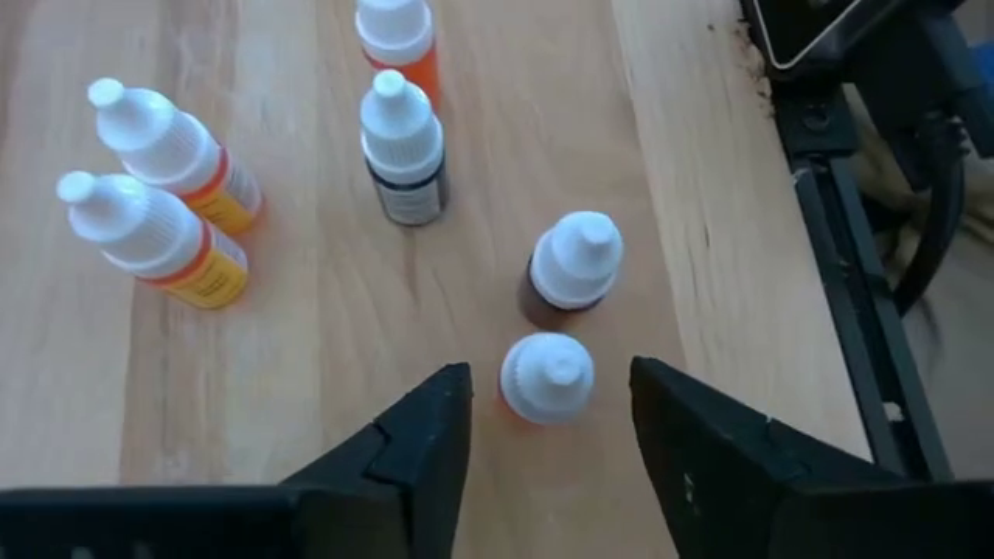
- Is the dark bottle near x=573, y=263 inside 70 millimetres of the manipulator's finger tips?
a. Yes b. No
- a
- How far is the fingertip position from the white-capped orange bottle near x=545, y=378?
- 0.2 centimetres
